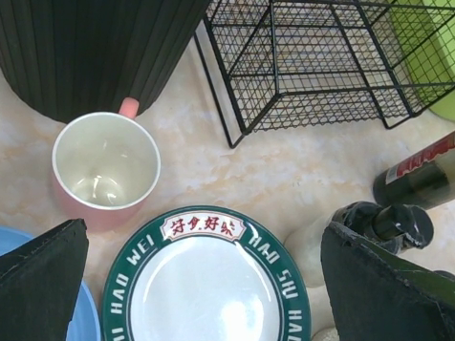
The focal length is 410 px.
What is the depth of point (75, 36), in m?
0.299
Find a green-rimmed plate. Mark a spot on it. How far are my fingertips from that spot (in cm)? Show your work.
Where the fingertips would meet: pixel (199, 233), depth ~ 14.9 cm
Green-rimmed plate: pixel (205, 309), depth ~ 39.2 cm
Forward = object depth - fingertip depth = 39.2 - 14.9 = 24.3 cm
Right of the fingertips ~ 0.6 cm
Down from the fingertips ~ 10.3 cm
Total distance = sqrt(forward**2 + right**2 + down**2) = sqrt(24.3**2 + 0.6**2 + 10.3**2) = 26.4 cm
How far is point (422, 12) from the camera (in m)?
0.572
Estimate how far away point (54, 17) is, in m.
0.284
